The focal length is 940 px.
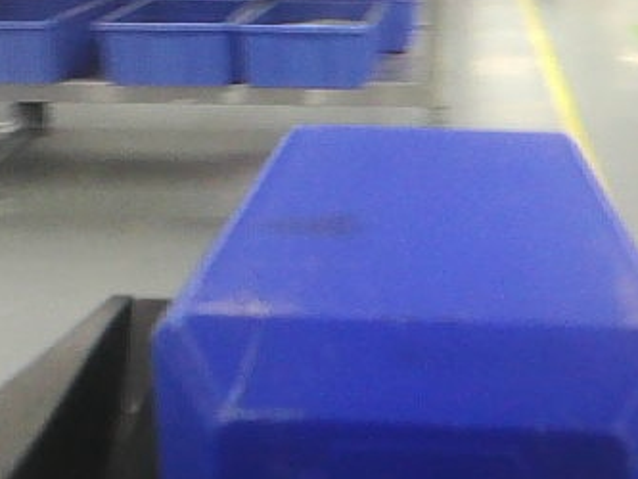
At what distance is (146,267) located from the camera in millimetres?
2319

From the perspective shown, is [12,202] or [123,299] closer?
[123,299]

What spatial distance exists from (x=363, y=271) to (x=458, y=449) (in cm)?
2.0

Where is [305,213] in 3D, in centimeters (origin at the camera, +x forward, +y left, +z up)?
(9.8, 0.1, 0.3)

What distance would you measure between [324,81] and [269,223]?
225.4 cm

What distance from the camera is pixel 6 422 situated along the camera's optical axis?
0.289 feet

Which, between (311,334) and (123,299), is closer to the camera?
(311,334)

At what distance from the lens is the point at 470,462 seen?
0.237 feet

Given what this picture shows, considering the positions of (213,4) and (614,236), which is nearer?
(614,236)

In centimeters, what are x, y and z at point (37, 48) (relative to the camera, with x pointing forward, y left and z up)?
(240.5, 69.6, 47.6)

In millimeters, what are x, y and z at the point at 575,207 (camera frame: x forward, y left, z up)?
(98, -27, 3)

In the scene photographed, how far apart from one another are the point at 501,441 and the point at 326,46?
88.92 inches

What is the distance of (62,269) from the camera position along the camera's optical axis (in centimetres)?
233.4

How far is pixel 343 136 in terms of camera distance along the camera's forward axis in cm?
13.5

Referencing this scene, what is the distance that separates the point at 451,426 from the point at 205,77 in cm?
233.3

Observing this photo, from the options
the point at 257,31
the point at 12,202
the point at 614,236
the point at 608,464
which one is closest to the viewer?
the point at 608,464

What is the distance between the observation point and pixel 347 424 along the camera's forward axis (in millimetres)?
72

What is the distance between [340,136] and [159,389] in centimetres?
6.2

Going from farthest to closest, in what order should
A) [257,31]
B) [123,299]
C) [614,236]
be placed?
[257,31]
[123,299]
[614,236]

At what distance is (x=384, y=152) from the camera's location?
118 mm

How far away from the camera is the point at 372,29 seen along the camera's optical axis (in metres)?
2.30

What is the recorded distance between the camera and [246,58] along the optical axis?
232.0cm
